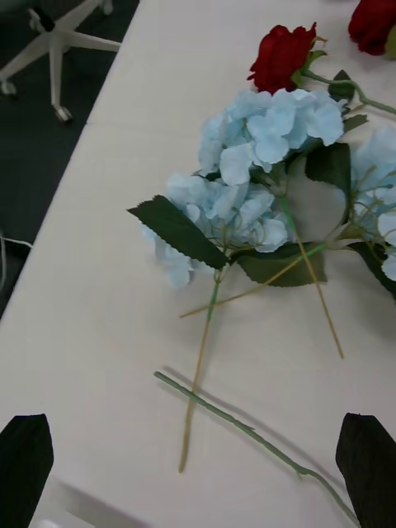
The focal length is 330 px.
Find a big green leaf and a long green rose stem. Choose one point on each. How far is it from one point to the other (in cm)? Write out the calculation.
Big green leaf: at (168, 223), depth: about 28.9 cm
Long green rose stem: at (300, 470), depth: about 31.2 cm
Difference across the image: about 26.9 cm
Depth difference = 31.2 - 28.9 = 2.3 cm
Total distance = sqrt(difference across the image^2 + depth difference^2) = sqrt(26.9^2 + 2.3^2) = 27.0 cm
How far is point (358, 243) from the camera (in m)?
0.322
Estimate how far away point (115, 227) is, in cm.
43.3
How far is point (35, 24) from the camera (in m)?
1.604
